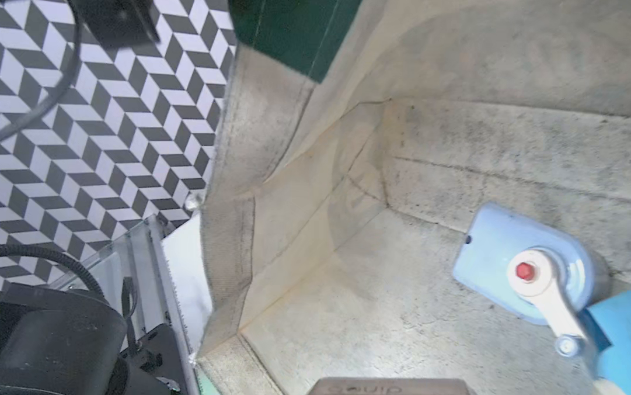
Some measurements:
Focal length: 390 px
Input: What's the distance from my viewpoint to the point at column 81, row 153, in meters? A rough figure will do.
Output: 0.50 meters, roughly.
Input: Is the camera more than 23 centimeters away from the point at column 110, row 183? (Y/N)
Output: Y
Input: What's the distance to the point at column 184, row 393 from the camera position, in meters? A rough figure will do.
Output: The point at column 184, row 393 sits about 0.32 meters away.
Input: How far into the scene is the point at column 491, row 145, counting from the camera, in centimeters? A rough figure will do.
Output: I'd estimate 29 centimeters.
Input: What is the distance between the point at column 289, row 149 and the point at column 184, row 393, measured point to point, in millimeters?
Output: Approximately 245 millimeters.
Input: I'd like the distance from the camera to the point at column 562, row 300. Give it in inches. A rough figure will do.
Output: I'd estimate 9 inches.
